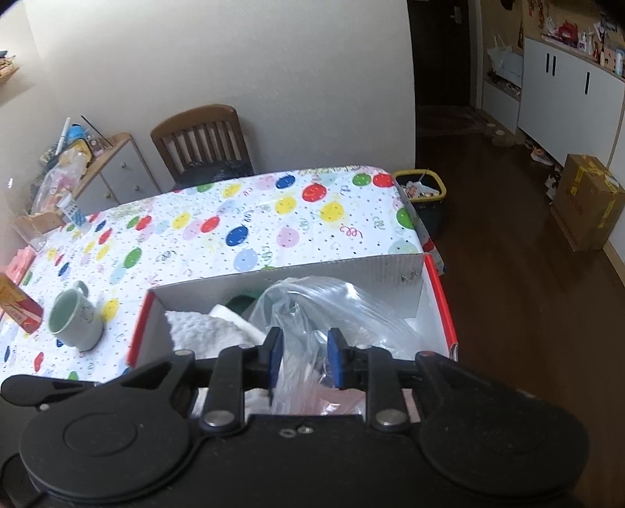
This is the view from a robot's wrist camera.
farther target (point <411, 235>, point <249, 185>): Point <249, 185>
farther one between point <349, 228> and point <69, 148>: Point <69, 148>
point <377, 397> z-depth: 64 mm
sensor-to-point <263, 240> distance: 443 mm
